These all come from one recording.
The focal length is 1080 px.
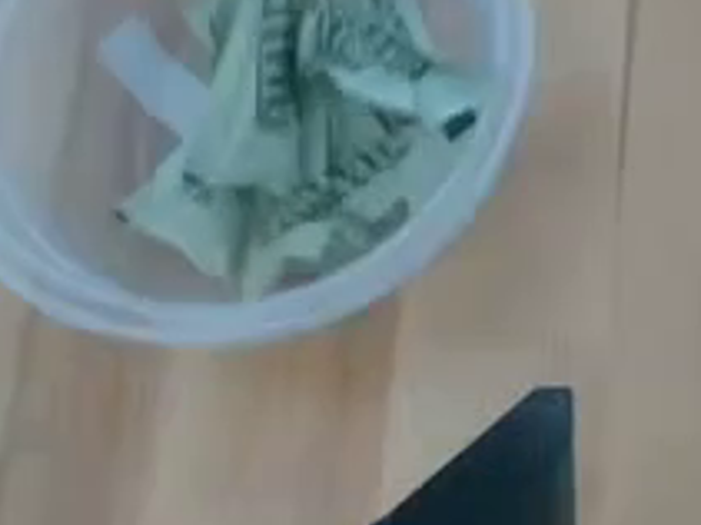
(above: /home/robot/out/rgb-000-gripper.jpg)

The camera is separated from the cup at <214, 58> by 8.8 in.
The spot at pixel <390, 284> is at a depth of 6.9 in.
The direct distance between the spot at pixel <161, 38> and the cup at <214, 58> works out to 1.0 in.
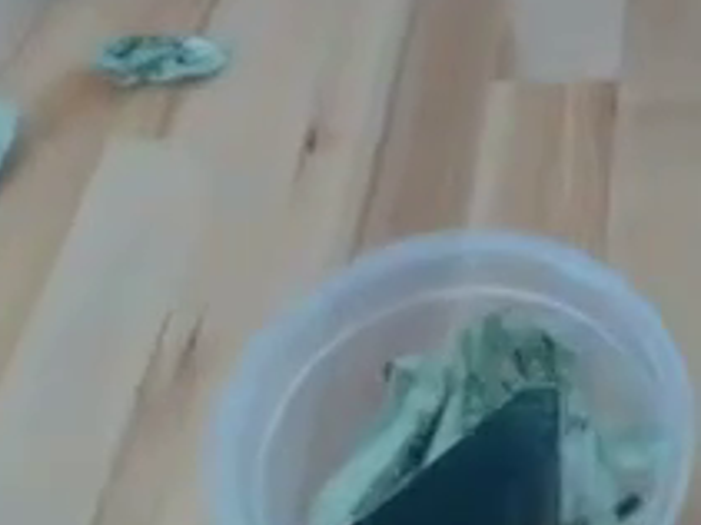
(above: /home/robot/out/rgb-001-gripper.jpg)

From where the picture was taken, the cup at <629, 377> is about 9.6 in away.
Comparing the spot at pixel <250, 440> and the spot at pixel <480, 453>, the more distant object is the spot at pixel <250, 440>.
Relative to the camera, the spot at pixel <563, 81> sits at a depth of 14.4 in.
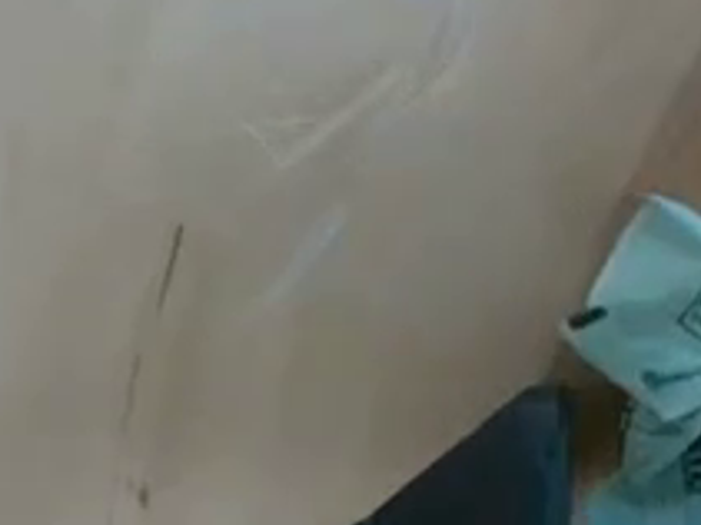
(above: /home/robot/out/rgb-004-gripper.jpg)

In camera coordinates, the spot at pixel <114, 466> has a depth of 4.6 in.
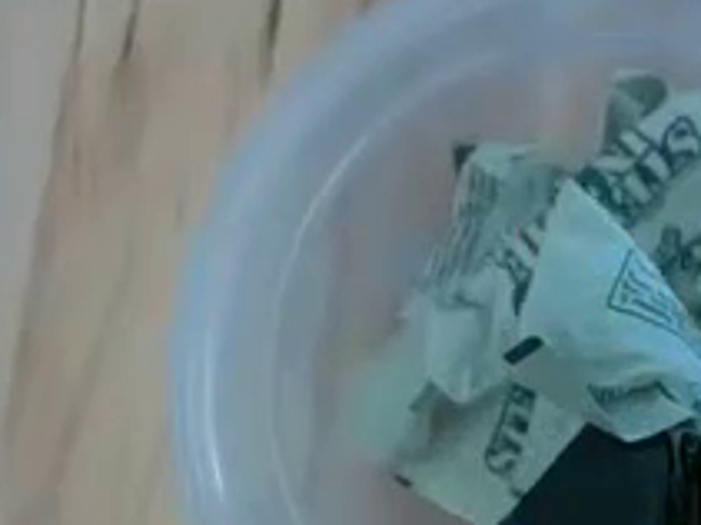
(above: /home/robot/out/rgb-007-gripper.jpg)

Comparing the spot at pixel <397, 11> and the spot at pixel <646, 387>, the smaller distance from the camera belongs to the spot at pixel <646, 387>.
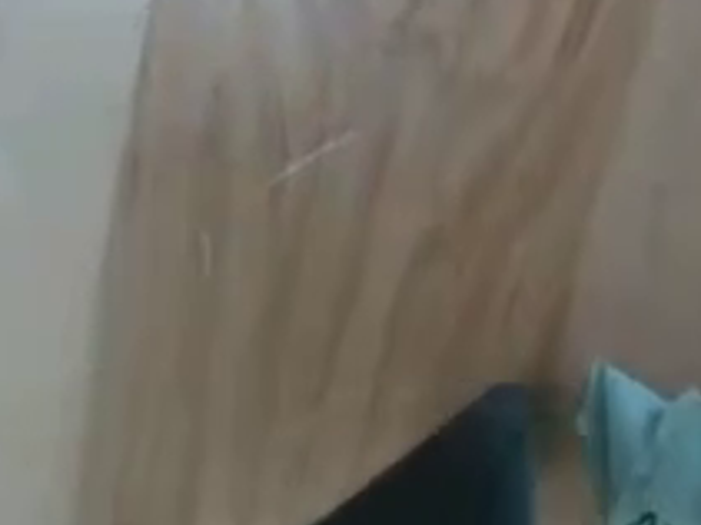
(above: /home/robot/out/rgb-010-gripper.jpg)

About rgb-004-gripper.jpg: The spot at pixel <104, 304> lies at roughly 4.4 in from the camera.
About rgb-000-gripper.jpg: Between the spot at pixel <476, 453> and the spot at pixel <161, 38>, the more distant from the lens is the spot at pixel <161, 38>.
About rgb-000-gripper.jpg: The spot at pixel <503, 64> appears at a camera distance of 7.0 in.
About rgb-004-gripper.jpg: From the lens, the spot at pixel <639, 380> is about 3.7 in away.
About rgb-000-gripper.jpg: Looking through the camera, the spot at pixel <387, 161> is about 8.4 in away.
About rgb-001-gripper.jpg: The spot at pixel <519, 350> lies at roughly 10.5 in from the camera.
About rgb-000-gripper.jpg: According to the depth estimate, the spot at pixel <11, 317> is 9.6 in from the camera.
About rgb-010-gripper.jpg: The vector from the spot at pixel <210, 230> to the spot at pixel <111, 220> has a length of 0.4 in.
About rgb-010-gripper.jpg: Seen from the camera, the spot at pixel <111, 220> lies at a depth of 4.4 in.
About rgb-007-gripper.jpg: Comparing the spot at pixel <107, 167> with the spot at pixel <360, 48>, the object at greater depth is the spot at pixel <107, 167>.
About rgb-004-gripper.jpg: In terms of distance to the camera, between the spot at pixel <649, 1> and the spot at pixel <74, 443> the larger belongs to the spot at pixel <74, 443>.
